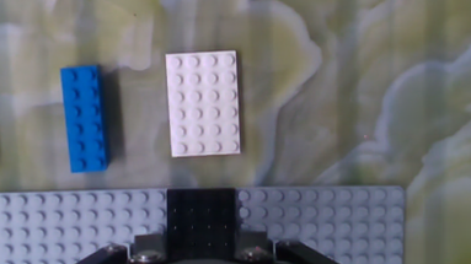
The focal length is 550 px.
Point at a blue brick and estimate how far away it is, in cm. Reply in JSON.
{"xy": [81, 84], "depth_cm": 24.6}
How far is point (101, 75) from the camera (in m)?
0.253
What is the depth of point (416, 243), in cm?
26.8
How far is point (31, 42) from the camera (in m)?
0.253
